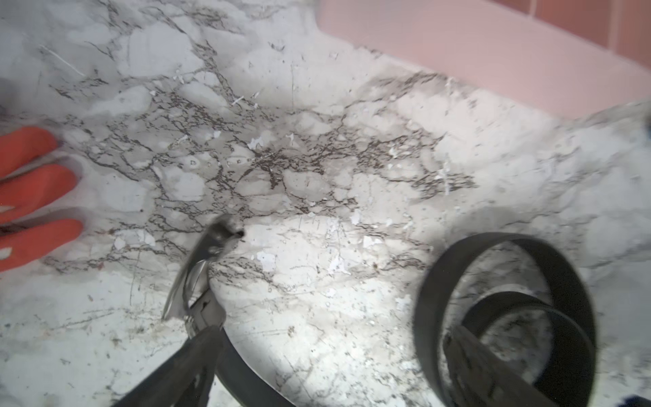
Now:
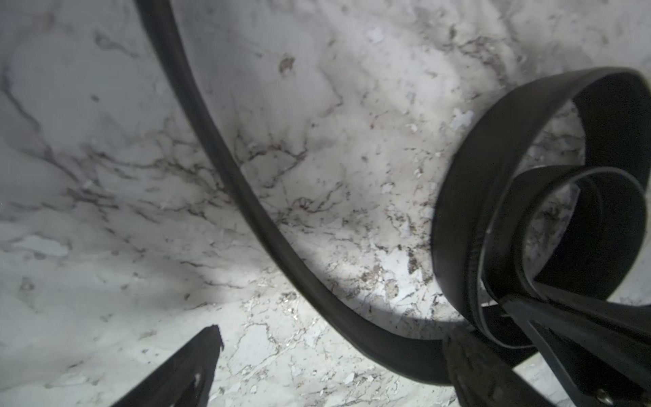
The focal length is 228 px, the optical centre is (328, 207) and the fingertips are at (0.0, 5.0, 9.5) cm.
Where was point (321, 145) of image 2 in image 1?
[320, 358]
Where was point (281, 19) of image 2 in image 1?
[284, 314]
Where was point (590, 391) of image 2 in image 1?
out of view
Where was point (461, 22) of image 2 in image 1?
[378, 258]
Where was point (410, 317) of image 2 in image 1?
out of view
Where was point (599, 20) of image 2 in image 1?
[479, 196]
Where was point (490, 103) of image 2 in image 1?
[420, 283]
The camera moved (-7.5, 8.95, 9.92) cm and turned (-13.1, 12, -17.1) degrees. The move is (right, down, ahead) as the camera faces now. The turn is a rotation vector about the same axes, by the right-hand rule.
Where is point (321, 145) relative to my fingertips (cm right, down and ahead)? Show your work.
Same point in image 1: (320, 358)
Lens distortion: small, but non-square pixels can throw off triangulation
Depth by eye ≈ 10.9 cm
Right of the camera ≈ -0.3 cm
Down from the camera ≈ -2.8 cm
From the fingertips = (right, down, depth) − fingertips = (-0.3, -2.8, 10.9) − (0.0, 5.0, 9.5) = (-0.3, -7.8, 1.4) cm
Between the fingers? no
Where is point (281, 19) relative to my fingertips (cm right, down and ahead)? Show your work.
Same point in image 1: (284, 314)
Lens distortion: small, but non-square pixels can throw off triangulation
Depth by eye ≈ 9.1 cm
Right of the camera ≈ -1.9 cm
Down from the camera ≈ -7.0 cm
From the fingertips = (right, down, depth) − fingertips = (-1.9, -7.0, 9.1) − (0.0, 5.0, 9.5) = (-1.9, -12.0, -0.4) cm
Between the fingers? no
